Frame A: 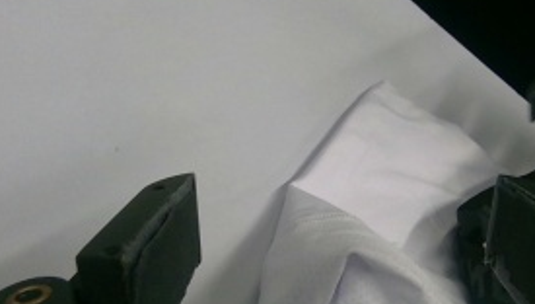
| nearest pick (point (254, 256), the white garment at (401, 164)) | Point (254, 256) |
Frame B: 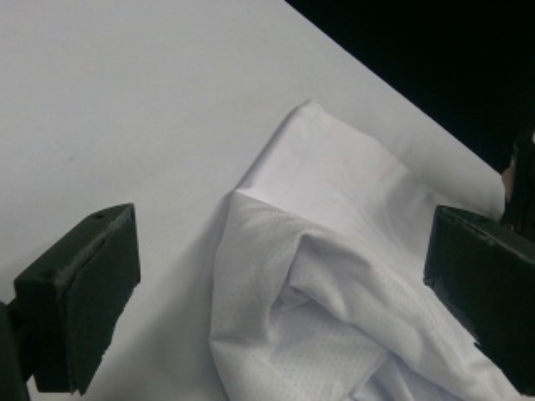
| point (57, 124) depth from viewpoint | 0.16 m |
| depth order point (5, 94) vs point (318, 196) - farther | Point (318, 196) |
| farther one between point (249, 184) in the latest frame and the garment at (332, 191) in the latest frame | The garment at (332, 191) in the latest frame |
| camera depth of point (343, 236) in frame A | 0.15 m |
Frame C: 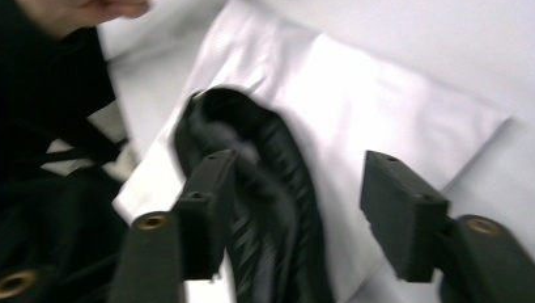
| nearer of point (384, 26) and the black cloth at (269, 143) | The black cloth at (269, 143) |
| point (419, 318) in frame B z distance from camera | 0.13 m |
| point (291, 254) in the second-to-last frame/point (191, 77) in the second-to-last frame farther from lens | Point (191, 77) in the second-to-last frame |
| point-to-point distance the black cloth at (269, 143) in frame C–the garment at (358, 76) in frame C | 0.08 m |
